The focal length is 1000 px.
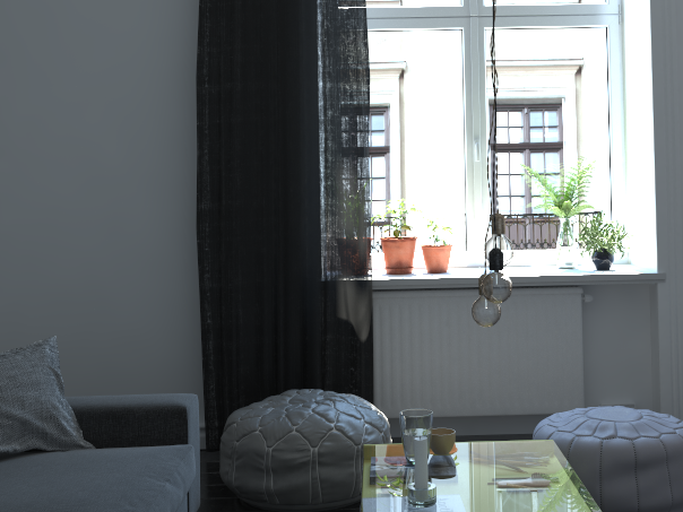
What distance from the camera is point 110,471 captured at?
3046mm

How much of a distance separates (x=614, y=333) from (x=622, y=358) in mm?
125

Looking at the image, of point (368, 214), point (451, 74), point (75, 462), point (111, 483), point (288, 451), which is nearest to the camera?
point (111, 483)

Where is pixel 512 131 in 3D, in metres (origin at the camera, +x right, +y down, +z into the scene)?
(0.89, -0.65, 5.11)

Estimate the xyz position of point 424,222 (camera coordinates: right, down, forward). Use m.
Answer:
(0.43, -0.18, 5.16)

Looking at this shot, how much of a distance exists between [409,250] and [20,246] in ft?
5.99

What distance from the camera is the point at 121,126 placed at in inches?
184

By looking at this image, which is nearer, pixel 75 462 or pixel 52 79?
pixel 75 462

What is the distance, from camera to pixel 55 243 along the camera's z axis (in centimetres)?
474

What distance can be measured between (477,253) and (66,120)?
2.13 m

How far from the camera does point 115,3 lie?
15.2ft

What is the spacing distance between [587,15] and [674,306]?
157 centimetres

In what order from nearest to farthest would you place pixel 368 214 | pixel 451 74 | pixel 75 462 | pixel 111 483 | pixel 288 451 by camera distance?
pixel 111 483 → pixel 75 462 → pixel 288 451 → pixel 368 214 → pixel 451 74

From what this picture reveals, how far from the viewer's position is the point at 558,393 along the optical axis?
473 centimetres

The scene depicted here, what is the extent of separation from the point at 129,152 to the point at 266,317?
3.31 feet

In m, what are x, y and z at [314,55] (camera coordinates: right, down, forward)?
(-0.12, -0.91, 4.48)

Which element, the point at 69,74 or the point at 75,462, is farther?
the point at 69,74

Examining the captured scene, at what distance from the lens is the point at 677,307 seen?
464 centimetres

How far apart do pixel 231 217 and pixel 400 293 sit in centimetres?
87

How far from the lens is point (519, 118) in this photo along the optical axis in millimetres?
5097

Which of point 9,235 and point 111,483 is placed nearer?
point 111,483

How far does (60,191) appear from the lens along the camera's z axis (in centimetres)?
472

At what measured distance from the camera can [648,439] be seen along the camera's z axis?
132 inches
